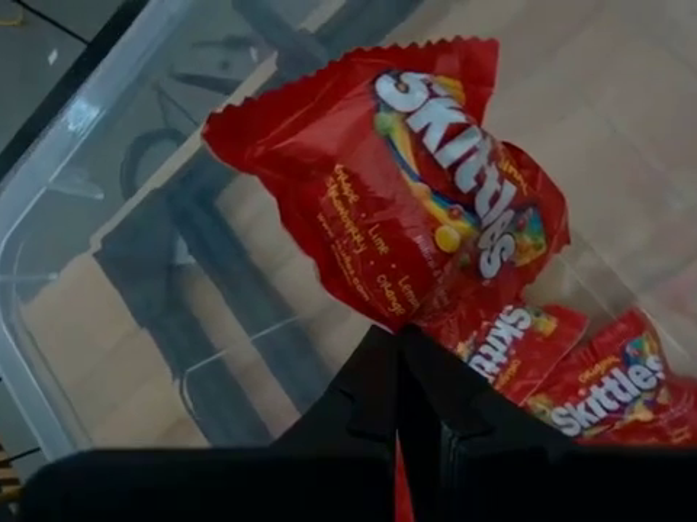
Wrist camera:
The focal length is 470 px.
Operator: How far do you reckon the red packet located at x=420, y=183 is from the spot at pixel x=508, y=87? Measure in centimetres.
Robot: 16.5
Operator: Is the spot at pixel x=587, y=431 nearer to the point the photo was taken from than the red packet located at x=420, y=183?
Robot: No.
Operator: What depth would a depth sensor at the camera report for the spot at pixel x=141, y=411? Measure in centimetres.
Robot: 30.6
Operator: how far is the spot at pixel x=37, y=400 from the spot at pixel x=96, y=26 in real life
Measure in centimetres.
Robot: 165.0
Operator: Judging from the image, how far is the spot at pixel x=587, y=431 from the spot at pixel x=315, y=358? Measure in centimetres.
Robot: 13.8
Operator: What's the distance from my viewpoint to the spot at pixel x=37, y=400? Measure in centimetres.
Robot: 13.3
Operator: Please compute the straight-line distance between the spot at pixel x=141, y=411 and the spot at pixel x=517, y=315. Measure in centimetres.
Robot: 24.4
